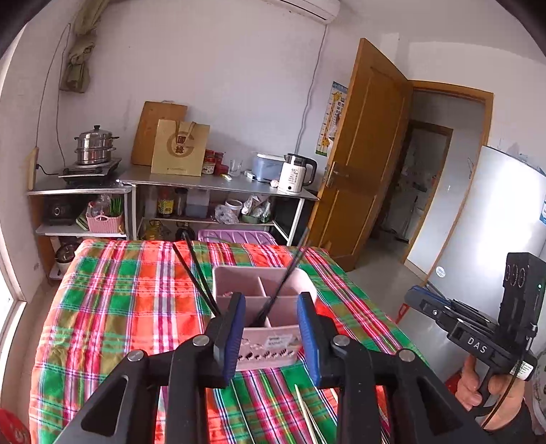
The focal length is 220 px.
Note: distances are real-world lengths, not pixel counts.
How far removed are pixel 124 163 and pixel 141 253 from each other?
1131mm

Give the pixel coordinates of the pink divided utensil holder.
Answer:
[262, 299]

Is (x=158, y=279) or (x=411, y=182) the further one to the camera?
(x=411, y=182)

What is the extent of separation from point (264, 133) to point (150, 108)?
850 mm

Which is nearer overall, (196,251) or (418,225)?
(196,251)

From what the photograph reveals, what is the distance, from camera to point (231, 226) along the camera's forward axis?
159.6 centimetres

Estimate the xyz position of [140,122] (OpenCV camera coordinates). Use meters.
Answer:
(-0.866, -0.680, 1.151)

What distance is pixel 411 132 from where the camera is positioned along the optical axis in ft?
9.008

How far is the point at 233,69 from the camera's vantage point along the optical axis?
1269 millimetres

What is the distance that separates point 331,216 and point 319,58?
4.342ft

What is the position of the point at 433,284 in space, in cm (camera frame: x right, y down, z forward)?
(81.4, 29.5, 86.6)

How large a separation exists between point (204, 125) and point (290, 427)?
4.371 ft

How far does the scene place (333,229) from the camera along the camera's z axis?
1672mm

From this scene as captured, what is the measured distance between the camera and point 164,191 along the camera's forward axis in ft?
4.347

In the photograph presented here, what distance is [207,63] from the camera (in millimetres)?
1183

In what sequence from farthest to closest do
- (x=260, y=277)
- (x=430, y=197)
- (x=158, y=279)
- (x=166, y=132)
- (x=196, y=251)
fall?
(x=430, y=197) → (x=166, y=132) → (x=196, y=251) → (x=158, y=279) → (x=260, y=277)

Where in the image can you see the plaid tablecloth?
(107, 313)

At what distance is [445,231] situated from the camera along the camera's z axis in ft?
7.052

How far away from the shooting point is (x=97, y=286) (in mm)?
339
